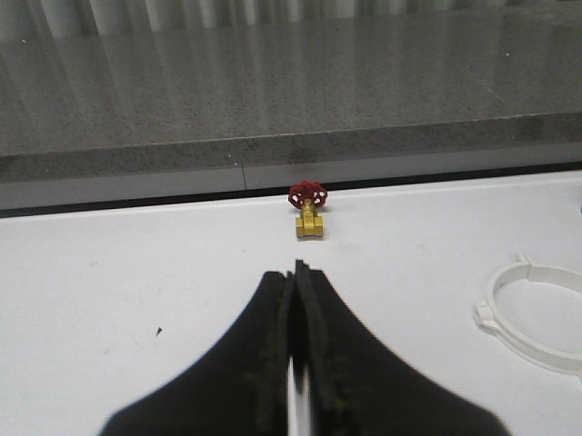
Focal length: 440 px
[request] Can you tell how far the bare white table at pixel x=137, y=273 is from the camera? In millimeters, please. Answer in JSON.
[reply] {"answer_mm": 523}
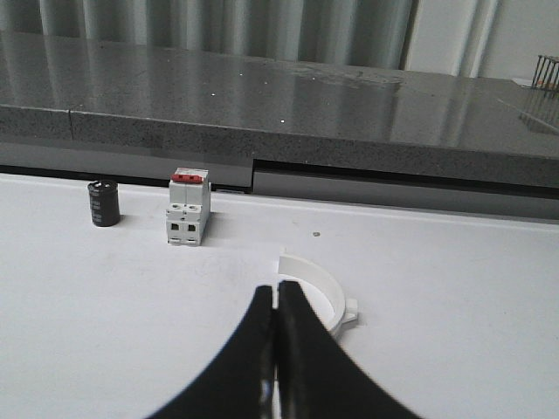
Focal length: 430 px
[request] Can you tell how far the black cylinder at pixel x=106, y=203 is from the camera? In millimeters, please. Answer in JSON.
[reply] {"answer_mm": 471}
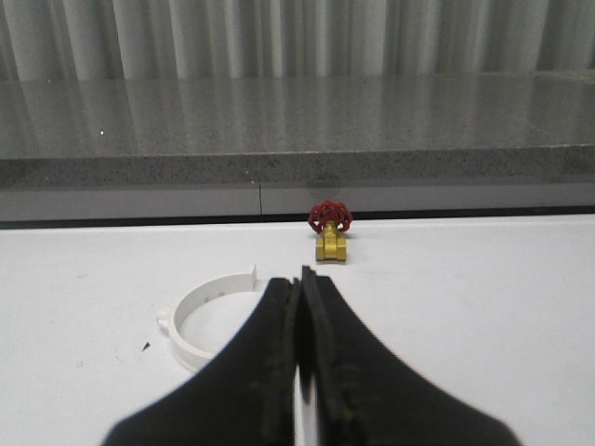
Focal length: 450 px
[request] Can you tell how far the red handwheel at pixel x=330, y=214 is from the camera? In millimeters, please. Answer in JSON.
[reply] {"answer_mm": 533}
